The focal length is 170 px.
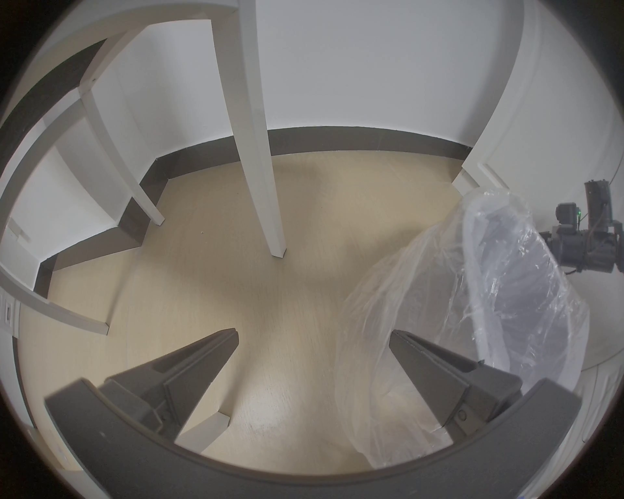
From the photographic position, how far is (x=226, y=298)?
0.958 ft

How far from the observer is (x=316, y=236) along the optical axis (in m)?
0.370

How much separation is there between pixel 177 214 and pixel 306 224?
14.52 inches

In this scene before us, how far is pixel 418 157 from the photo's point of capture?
0.593 m

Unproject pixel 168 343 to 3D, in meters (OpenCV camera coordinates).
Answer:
(-0.279, 0.182, 0.236)

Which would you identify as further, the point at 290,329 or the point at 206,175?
the point at 206,175

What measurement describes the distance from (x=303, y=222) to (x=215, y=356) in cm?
34.3

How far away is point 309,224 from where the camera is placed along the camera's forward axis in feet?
1.261

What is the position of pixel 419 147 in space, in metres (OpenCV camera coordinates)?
(0.468, -0.447, 0.584)

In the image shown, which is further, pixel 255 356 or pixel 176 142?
pixel 176 142

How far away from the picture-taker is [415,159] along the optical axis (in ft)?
1.905

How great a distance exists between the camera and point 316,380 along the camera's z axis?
23.2 cm

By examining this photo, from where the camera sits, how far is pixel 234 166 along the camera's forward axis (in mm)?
493

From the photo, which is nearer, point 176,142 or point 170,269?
point 170,269

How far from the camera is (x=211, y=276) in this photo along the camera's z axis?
311 mm

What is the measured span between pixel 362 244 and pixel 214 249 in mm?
332

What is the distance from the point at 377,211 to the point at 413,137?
451mm

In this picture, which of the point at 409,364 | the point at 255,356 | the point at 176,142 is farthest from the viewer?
the point at 176,142

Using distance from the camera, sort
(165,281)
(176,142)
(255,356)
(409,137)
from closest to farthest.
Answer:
(255,356) → (165,281) → (176,142) → (409,137)

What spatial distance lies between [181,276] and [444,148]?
1102mm

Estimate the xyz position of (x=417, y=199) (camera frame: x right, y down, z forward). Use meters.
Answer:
(0.325, -0.158, 0.456)

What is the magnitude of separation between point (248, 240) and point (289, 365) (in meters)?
0.262

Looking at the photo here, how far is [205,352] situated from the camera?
6.1cm
